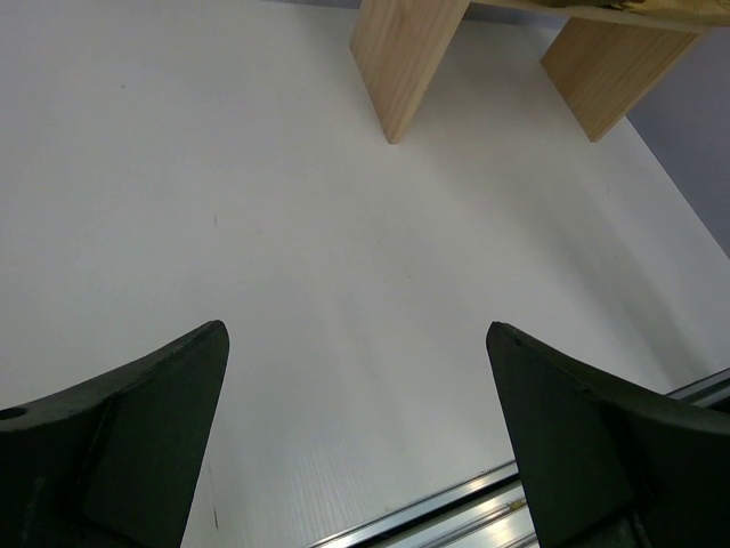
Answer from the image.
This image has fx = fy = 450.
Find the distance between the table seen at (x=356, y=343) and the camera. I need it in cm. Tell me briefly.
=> The z-distance from the camera to the table seen at (x=356, y=343) is 44.8 cm.
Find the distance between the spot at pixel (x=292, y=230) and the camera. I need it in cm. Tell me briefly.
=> The z-distance from the camera to the spot at pixel (x=292, y=230) is 48.8 cm.
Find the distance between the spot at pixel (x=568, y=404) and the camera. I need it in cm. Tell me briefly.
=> The z-distance from the camera to the spot at pixel (x=568, y=404) is 9.5 cm.
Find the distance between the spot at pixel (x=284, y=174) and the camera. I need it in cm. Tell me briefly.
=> The z-distance from the camera to the spot at pixel (x=284, y=174) is 52.0 cm.
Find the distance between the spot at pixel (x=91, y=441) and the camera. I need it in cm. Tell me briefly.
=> The z-distance from the camera to the spot at pixel (x=91, y=441) is 7.5 cm.
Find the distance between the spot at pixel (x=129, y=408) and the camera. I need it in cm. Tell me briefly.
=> The z-distance from the camera to the spot at pixel (x=129, y=408) is 8.7 cm.
